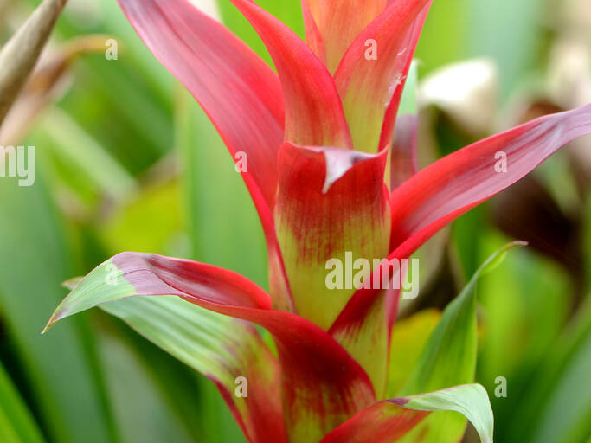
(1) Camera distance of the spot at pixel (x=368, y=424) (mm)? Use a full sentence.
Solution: Relative to the camera, the spot at pixel (x=368, y=424) sits at a depth of 352 mm.
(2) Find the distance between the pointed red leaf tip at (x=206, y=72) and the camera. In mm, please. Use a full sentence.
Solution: The pointed red leaf tip at (x=206, y=72) is at a depth of 354 mm.
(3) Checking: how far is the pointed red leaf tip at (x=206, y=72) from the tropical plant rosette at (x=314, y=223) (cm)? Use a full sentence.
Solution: Measured point to point, the pointed red leaf tip at (x=206, y=72) and the tropical plant rosette at (x=314, y=223) are 5.1 cm apart.
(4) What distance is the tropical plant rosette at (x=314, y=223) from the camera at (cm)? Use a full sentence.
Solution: Measured from the camera, the tropical plant rosette at (x=314, y=223) is 34.2 cm away.
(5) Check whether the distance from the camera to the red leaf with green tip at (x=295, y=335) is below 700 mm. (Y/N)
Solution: Y
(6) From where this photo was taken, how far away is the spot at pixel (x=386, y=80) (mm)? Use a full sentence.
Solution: The estimated depth of the spot at pixel (x=386, y=80) from the camera is 344 mm.
